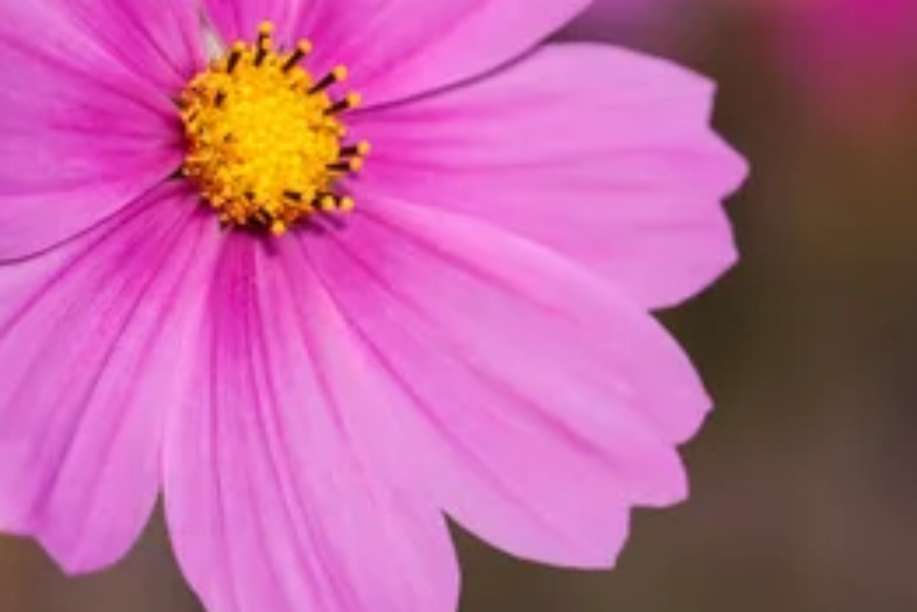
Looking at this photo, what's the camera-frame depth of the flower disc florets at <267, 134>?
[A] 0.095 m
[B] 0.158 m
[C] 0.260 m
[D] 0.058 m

C

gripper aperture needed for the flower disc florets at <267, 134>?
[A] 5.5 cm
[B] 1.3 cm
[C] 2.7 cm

B

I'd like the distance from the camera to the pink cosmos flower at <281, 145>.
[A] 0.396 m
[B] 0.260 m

B

